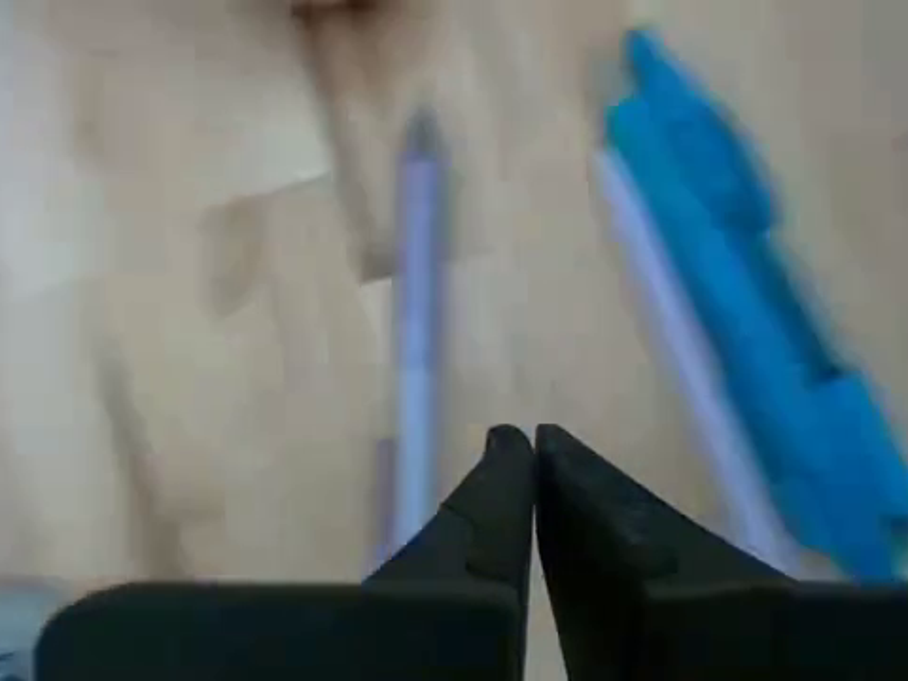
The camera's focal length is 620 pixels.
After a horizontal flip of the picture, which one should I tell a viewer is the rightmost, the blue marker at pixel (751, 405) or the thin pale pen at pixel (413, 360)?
the thin pale pen
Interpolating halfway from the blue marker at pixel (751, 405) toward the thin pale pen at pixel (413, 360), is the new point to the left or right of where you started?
left
